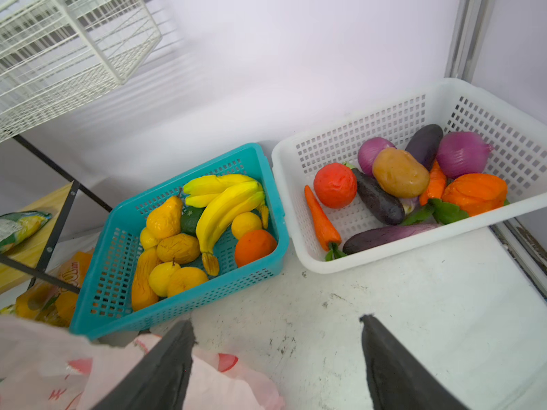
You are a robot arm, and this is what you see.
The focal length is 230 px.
- How far does the hand have to reach forward to get level with the yellow toy fruit at (187,276) (metres)? Digits only.
= 0.227
- Say whether the arm needs to shift left or right to align with the orange toy fruit at (256,244).
= left
- Please report the left/right offset of the yellow toy fruit at (187,276) from the gripper. I need it in metres. Digits only. Use signs: + is right.
= -0.139
